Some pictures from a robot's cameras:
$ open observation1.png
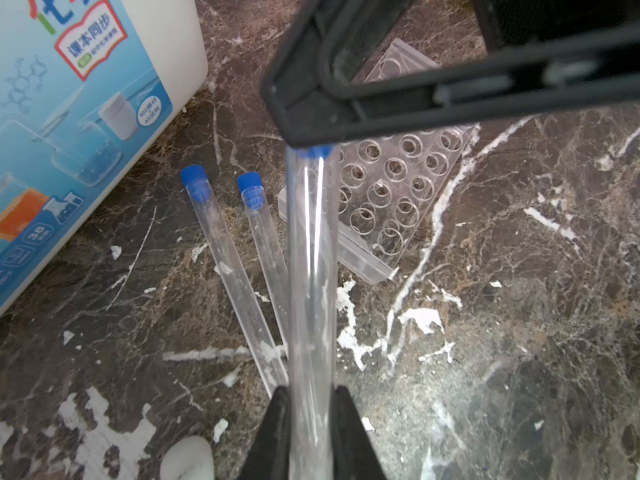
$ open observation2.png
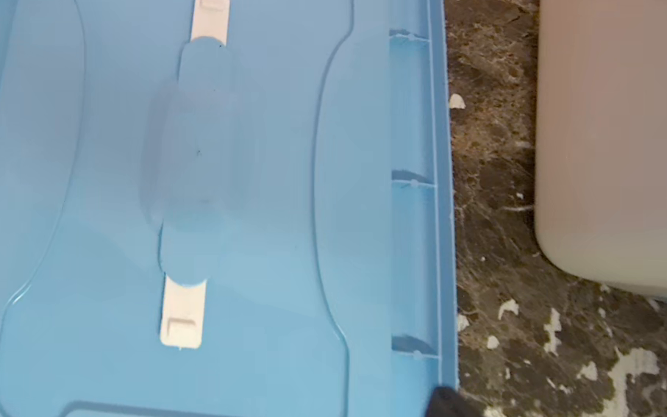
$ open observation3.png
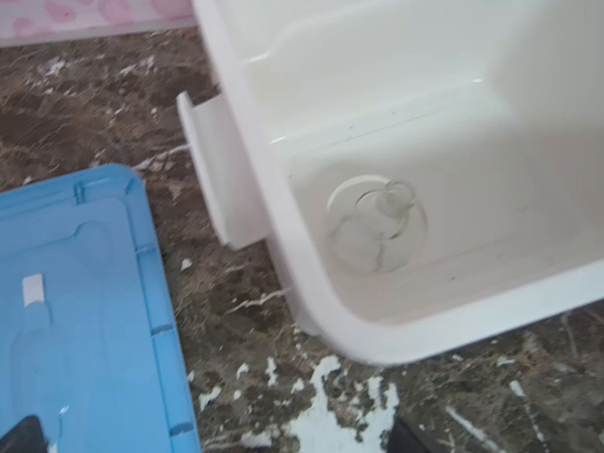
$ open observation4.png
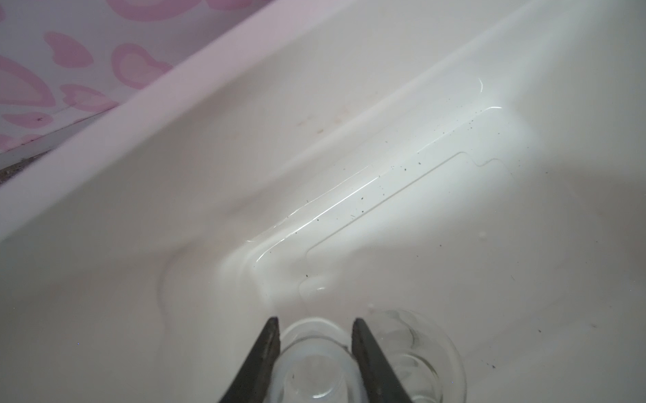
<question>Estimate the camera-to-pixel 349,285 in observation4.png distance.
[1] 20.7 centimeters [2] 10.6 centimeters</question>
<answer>[1] 20.7 centimeters</answer>
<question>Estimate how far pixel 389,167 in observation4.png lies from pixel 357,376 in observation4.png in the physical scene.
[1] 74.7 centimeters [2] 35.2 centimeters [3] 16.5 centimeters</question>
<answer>[3] 16.5 centimeters</answer>
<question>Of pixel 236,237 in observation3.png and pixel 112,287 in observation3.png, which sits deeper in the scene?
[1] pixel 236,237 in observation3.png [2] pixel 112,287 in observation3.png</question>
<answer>[2] pixel 112,287 in observation3.png</answer>
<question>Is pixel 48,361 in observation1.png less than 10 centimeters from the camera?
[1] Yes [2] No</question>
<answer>[2] No</answer>
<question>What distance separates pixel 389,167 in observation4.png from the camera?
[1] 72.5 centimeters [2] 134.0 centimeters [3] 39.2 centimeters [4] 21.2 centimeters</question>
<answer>[4] 21.2 centimeters</answer>
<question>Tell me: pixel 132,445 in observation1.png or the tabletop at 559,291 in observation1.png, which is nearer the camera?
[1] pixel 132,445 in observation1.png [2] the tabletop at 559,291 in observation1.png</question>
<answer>[1] pixel 132,445 in observation1.png</answer>
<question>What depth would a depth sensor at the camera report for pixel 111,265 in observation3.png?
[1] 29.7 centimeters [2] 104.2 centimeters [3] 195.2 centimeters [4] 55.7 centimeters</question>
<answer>[1] 29.7 centimeters</answer>
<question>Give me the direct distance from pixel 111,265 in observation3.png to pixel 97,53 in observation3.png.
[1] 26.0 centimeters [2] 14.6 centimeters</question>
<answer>[1] 26.0 centimeters</answer>
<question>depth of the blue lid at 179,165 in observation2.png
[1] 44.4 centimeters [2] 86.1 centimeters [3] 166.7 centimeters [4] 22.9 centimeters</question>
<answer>[4] 22.9 centimeters</answer>
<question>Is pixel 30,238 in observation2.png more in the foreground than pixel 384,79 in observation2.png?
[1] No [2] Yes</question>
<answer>[2] Yes</answer>
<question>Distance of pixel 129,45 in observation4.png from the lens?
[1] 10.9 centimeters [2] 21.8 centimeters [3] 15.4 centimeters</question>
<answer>[2] 21.8 centimeters</answer>
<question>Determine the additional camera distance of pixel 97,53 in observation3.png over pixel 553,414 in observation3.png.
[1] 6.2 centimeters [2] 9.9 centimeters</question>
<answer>[1] 6.2 centimeters</answer>
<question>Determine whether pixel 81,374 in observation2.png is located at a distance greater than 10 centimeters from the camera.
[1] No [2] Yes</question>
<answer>[2] Yes</answer>
